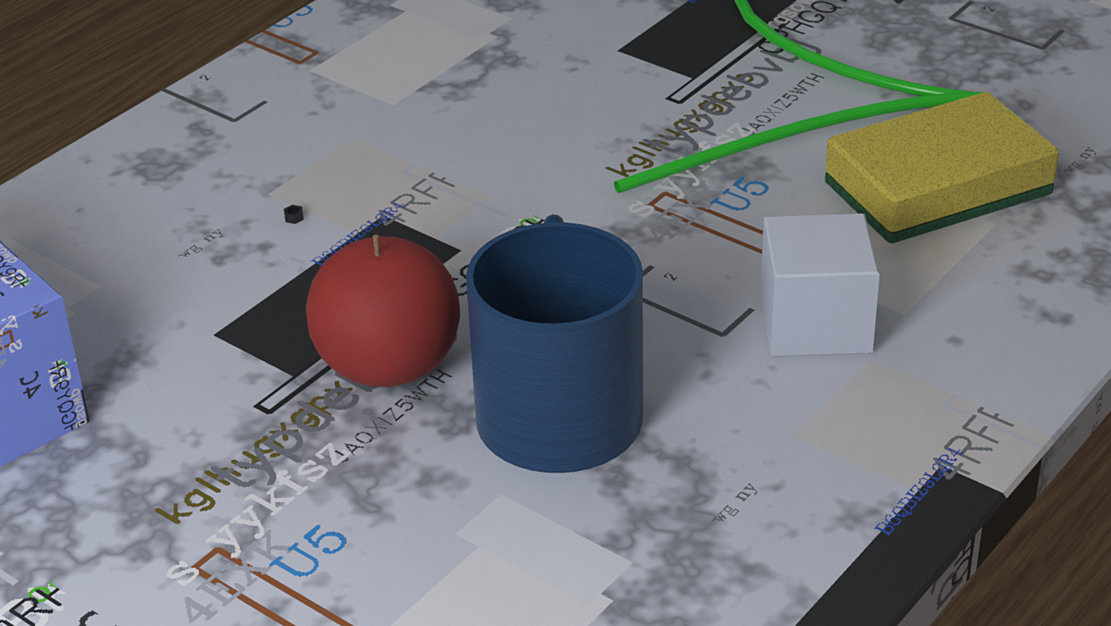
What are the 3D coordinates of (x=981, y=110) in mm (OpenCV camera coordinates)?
(224, -106, 1067)

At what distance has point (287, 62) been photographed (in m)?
1.180

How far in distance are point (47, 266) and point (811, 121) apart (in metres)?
0.412

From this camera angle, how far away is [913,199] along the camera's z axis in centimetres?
101.0

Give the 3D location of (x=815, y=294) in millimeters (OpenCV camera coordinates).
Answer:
(119, -9, 931)

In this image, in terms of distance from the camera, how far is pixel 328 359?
3.025 ft

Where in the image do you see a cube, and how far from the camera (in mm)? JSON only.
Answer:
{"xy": [819, 284], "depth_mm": 928}

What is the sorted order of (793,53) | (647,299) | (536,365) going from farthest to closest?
(793,53), (647,299), (536,365)

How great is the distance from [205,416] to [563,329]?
0.622 feet

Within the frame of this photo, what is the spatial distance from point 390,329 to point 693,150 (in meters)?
0.261

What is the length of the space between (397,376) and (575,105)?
27.3cm

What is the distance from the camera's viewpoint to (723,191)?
1.064 metres

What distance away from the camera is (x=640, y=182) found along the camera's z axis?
41.95 inches

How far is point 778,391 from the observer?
3.065ft

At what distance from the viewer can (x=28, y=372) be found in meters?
0.892

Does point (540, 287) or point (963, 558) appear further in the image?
point (540, 287)

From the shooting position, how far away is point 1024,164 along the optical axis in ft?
3.380

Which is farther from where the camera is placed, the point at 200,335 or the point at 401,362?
the point at 200,335

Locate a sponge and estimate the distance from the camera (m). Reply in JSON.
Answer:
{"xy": [940, 166], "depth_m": 1.026}
